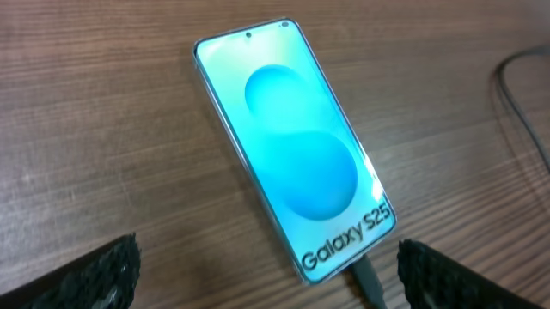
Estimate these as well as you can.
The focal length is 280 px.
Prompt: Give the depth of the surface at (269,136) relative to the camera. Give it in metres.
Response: 0.153 m

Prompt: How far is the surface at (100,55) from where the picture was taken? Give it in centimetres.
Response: 14.0 cm

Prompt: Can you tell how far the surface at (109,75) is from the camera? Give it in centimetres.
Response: 13.9 cm

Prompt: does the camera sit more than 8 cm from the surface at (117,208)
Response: Yes

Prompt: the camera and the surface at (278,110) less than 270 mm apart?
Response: Yes

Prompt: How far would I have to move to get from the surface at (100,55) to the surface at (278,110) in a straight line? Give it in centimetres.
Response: 9.6 cm

